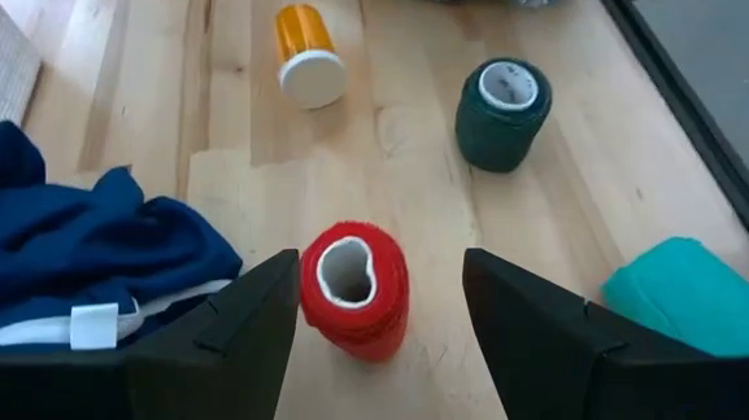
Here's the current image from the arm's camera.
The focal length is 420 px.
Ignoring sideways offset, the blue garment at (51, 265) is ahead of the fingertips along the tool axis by 2.0in.
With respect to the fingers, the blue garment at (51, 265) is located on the left.
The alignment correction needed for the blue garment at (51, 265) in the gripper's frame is 5.1in to the left and 1.2in down.
